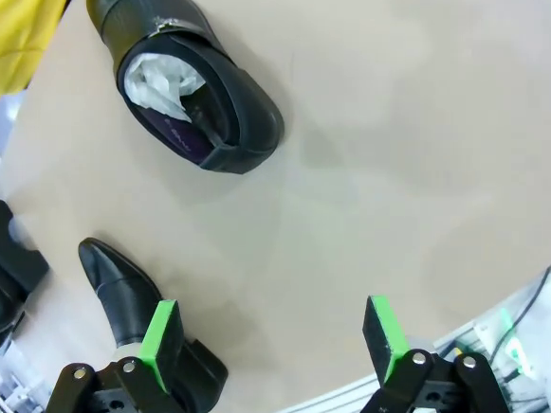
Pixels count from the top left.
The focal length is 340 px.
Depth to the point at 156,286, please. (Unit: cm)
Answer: 41.9cm
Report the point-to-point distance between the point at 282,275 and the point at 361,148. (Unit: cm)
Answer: 15.6cm
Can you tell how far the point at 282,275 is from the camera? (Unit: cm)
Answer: 36.0cm
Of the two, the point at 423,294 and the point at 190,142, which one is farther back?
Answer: the point at 423,294
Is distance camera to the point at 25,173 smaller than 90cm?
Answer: yes
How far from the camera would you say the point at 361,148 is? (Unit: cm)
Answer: 29.4cm
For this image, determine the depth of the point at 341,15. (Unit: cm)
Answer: 26.0cm
